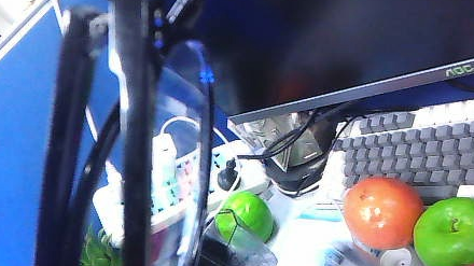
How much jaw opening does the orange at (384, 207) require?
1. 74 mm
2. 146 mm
1
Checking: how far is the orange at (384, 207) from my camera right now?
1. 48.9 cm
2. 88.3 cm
1
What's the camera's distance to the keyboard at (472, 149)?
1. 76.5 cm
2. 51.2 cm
2
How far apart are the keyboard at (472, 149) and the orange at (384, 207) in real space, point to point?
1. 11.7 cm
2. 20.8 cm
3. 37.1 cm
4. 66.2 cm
1
